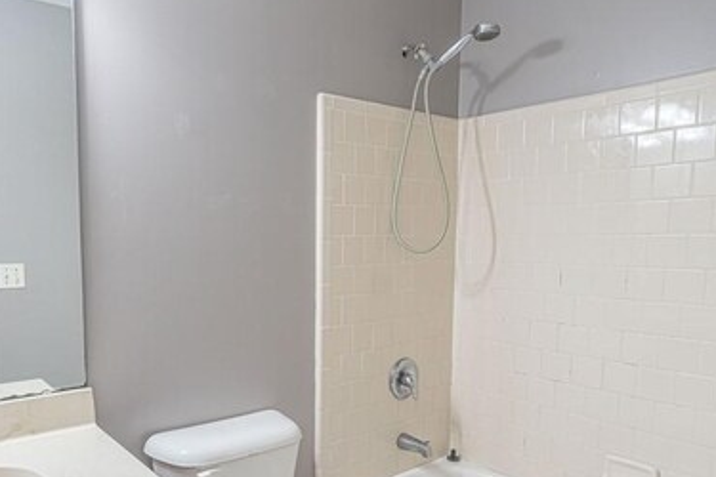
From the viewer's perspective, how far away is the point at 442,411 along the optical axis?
246cm

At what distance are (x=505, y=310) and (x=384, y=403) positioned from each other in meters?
0.61

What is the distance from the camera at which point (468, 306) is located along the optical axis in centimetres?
246

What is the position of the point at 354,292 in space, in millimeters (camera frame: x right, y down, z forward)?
(-25, 202, 2046)

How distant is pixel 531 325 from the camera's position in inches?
89.4

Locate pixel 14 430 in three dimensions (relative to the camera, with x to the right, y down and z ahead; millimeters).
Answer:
(-846, 472, 1224)

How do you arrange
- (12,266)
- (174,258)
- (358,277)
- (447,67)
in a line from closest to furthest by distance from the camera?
(12,266) < (174,258) < (358,277) < (447,67)

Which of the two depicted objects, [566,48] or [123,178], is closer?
[123,178]

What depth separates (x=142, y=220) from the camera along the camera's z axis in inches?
59.4

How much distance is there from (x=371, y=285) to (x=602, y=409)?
2.98ft

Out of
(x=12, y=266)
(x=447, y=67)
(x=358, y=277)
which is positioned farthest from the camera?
(x=447, y=67)

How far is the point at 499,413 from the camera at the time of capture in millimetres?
2347

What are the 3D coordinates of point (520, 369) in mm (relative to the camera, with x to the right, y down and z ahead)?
(617, 521, 2292)

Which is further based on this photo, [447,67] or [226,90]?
[447,67]

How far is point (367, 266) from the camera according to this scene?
2093 mm

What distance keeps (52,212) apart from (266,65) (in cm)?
82

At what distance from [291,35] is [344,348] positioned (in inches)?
42.5

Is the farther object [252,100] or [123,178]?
[252,100]

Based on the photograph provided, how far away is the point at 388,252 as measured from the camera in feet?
7.12

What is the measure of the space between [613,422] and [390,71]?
148 cm

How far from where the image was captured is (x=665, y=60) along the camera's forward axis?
6.62ft

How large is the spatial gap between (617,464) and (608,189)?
0.94m

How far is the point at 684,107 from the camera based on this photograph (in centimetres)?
196
